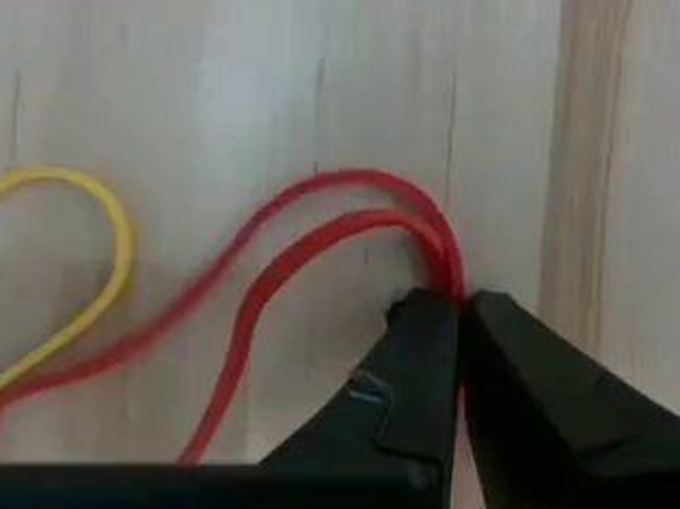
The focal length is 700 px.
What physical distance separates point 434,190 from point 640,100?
31mm

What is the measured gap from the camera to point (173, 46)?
0.092 m

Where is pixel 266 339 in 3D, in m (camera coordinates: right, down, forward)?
(-0.010, 0.011, 0.098)

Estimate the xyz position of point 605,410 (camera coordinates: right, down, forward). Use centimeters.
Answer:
(2.5, 1.5, 6.6)

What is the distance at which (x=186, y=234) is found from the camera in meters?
0.096

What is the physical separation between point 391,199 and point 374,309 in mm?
15

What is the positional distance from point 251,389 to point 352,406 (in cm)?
3.3

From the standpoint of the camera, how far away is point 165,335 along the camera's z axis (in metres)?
0.098

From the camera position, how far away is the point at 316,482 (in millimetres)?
36

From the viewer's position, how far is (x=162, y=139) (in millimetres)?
94

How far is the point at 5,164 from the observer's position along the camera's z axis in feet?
0.310

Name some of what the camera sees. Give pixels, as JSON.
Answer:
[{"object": "red rubber band", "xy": [270, 281]}]

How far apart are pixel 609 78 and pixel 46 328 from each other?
0.083 m

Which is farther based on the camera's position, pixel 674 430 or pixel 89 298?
pixel 89 298

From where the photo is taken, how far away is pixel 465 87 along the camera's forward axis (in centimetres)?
9.2

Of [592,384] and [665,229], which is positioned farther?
[665,229]

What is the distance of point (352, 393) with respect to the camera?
0.237ft
